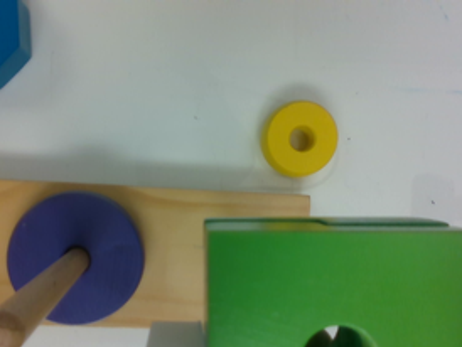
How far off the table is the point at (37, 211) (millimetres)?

42

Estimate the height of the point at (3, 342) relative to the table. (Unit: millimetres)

188

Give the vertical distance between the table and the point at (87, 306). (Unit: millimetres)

37

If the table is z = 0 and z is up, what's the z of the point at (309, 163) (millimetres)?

18

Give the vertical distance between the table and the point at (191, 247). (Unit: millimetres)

21

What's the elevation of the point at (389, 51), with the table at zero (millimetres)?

0

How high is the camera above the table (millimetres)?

335

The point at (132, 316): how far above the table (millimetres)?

19

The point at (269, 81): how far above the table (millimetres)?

0

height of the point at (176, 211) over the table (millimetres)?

21

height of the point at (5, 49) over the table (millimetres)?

27

